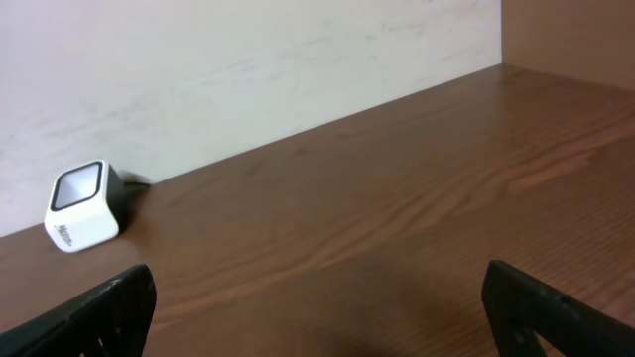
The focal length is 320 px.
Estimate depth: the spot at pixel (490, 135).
approximately 43.0 centimeters
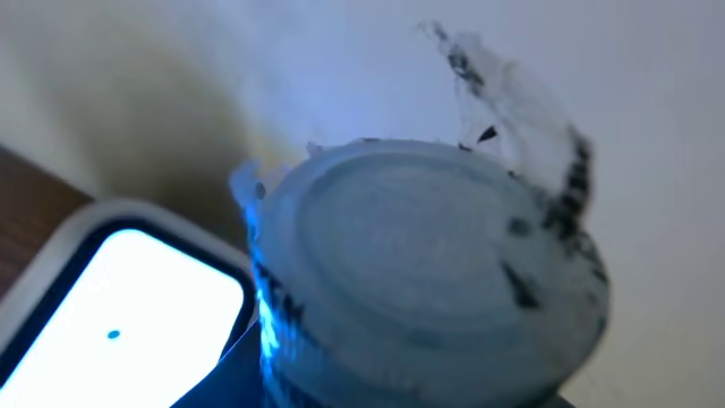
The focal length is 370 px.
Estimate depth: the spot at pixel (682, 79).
approximately 13.2 centimeters
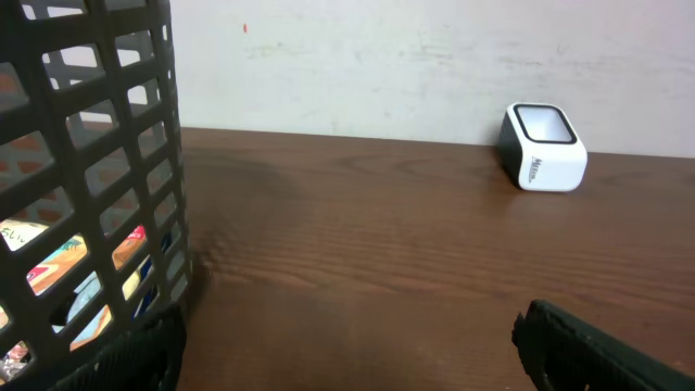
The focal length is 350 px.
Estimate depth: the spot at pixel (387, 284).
approximately 32.8 centimeters
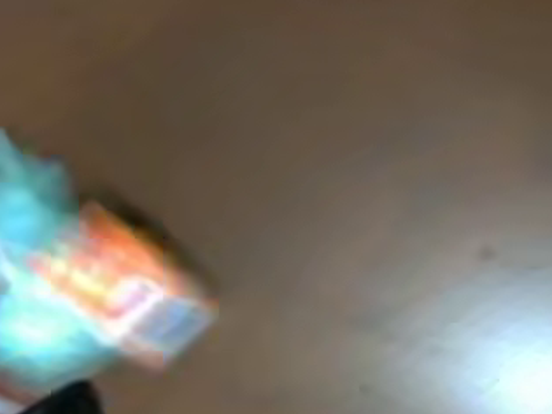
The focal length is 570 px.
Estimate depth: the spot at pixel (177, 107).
approximately 36.2 centimeters
